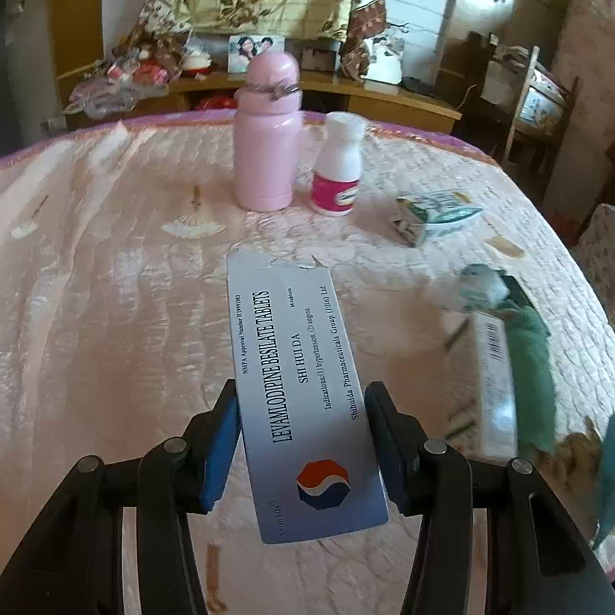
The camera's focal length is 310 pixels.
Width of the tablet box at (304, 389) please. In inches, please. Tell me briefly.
In reality, the tablet box at (304, 389) is 1.7 inches wide.

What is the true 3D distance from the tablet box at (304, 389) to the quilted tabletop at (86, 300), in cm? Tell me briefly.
Straight-line distance, the tablet box at (304, 389) to the quilted tabletop at (86, 300): 22.7 centimeters.

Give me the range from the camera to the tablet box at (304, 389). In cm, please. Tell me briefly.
The tablet box at (304, 389) sits 10.7 centimeters from the camera.

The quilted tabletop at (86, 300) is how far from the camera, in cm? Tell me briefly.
The distance between the lens and the quilted tabletop at (86, 300) is 22.0 centimeters.

